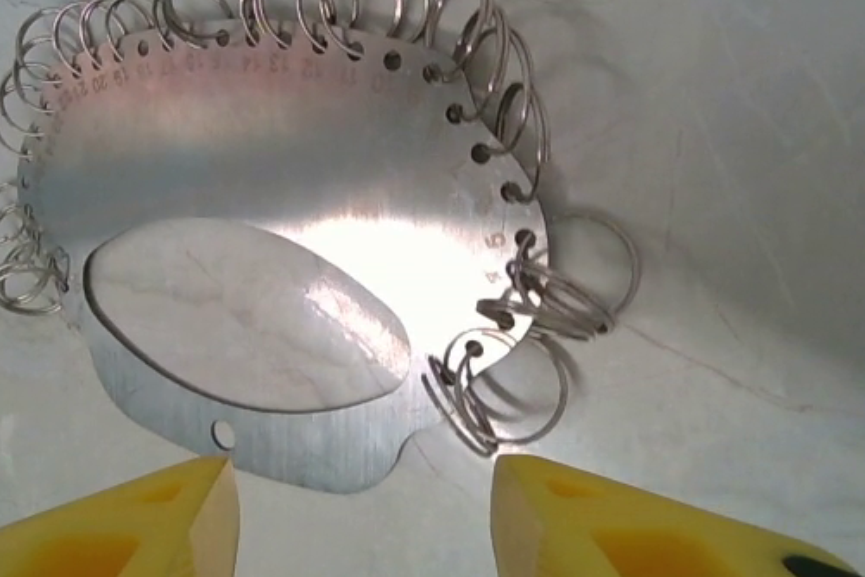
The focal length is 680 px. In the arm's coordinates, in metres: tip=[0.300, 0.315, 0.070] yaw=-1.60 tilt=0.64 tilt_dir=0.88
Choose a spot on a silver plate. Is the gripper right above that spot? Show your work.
Silver plate: pixel (327, 149)
Going straight down, the gripper lands at: (503, 380)
Offset right in the image ≈ -0.044 m
Offset up in the image ≈ 0.051 m
Image right, in the arm's axes = (cos(yaw), sin(yaw)) = (cos(-1.60), sin(-1.60)) = (-0.029, -1.000)
Image up, in the arm's axes = (-sin(yaw), cos(yaw)) = (1.000, -0.029)
Move = offset right × image right + offset up × image up = -0.044 × (-0.029, -1.000) + 0.051 × (1.000, -0.029) = (0.052, 0.043) m
Goal = tip + move = (0.300, 0.315) + (0.052, 0.043) = (0.352, 0.358) m
Distance to move = √(0.052² + 0.043²) = 0.067 m
Lined up (within 0.02 m)? 0.067 ≥ 0.02, so no
